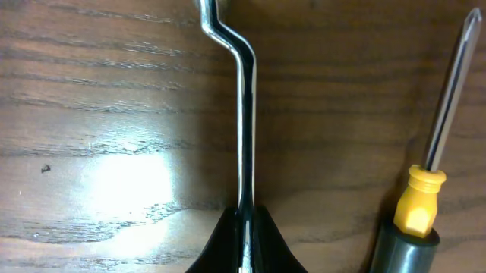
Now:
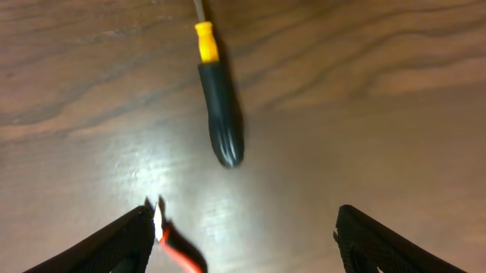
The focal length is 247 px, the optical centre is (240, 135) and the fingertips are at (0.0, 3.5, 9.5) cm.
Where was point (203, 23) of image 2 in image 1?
[437, 174]
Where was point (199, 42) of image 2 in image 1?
[416, 198]
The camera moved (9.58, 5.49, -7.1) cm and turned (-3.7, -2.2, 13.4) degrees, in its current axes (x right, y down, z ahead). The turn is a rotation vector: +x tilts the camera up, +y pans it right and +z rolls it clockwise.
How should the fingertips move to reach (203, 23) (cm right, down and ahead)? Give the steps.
Match in image 1: (437, 174)
Lens distortion: small
With the camera's turn undone = (437, 174) rotated by (3.7, 2.2, -13.4) degrees = (454, 110)
Parallax in x = 454 - 203 = 251 px
Pixels from centre = 454 - 240 = 214 px
Depth = (focal length × move right - pixels from centre × move ahead) / parallax = (247 × 9.58 - 214 × (-7.1)) / 251 = (2366.26 - (-1519.4)) / 251 = 3885.66 / 251 = 15.5 cm
Right of the camera = (x - centre x) × depth / focal length = (203 - 240) × 15.5 / 247 = -2.3 cm
Down from the camera = (y - centre y) × depth / focal length = (23 - 135) × 15.5 / 247 = -7.0 cm
Offset = (right, down, depth) - fingertips = (-2.3, -7.0, 15.5) - (0.0, 3.5, 9.5) = (-2.3, -10.5, 6.0) cm
Would the fingertips close on that exact spot? no
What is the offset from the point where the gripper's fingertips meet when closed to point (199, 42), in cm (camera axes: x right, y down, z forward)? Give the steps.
Match in image 1: (416, 198)
Lens distortion: small
With the camera's turn undone = (416, 198) rotated by (3.7, 2.2, -13.4) degrees = (437, 139)
Parallax in x = 437 - 199 = 238 px
Pixels from centre = 437 - 240 = 197 px
Depth = (focal length × move right - pixels from centre × move ahead) / parallax = (247 × 9.58 - 197 × (-7.1)) / 238 = (2366.26 - (-1398.7)) / 238 = 3764.96 / 238 = 15.8 cm
Right of the camera = (x - centre x) × depth / focal length = (199 - 240) × 15.8 / 247 = -2.6 cm
Down from the camera = (y - centre y) × depth / focal length = (42 - 135) × 15.8 / 247 = -5.9 cm
Offset = (right, down, depth) - fingertips = (-2.6, -5.9, 15.8) - (0.0, 3.5, 9.5) = (-2.6, -9.4, 6.3) cm
Would the fingertips close on that exact spot? no
